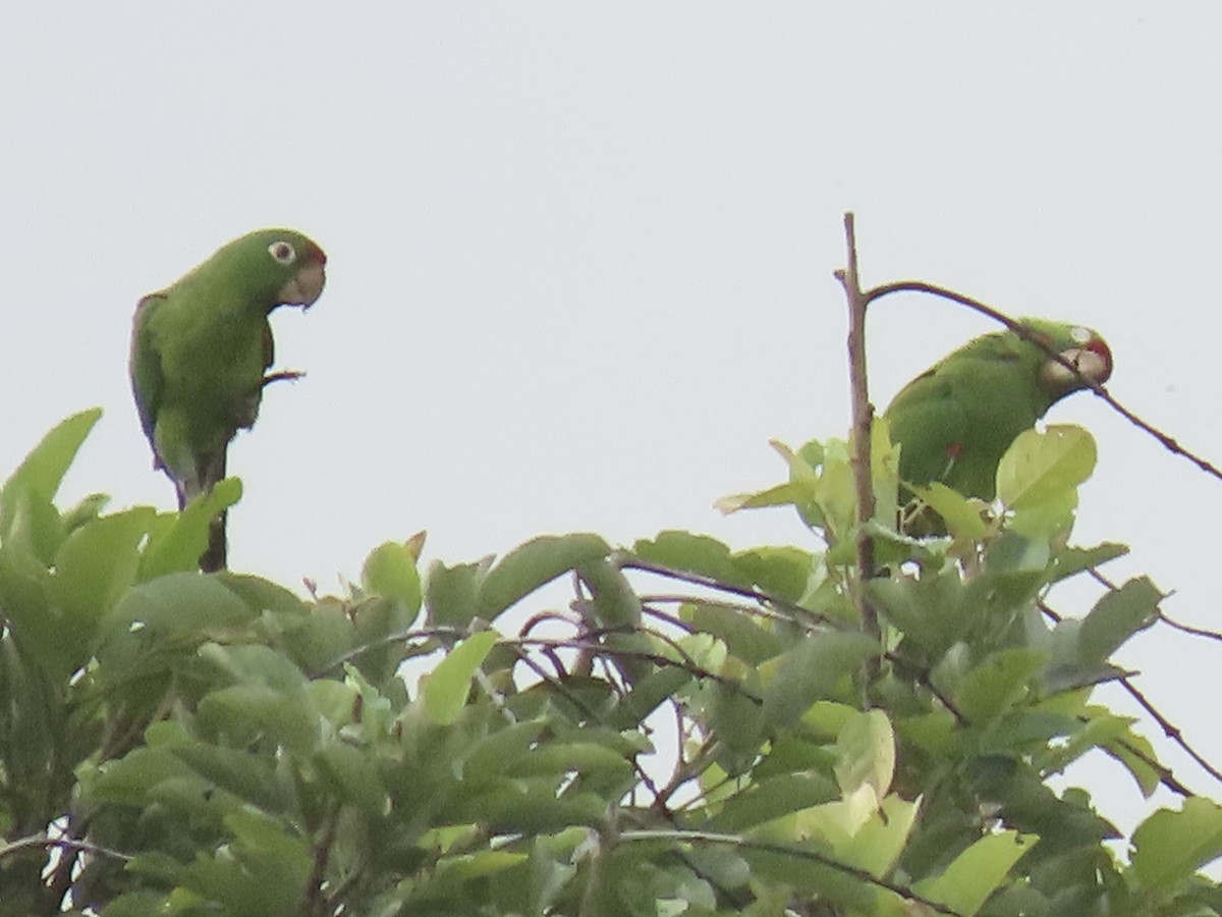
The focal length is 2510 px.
What would a ruler say the green leaf at (97, 569) is, lengthwise? No need to be exact. Answer: roughly 10 cm
What would you say the width of the dry stick at (861, 444) is? No need to be exact. Answer: roughly 1 cm
the green leaf at (97, 569) broader than 8.1 cm
Reply YES or NO. Answer: NO
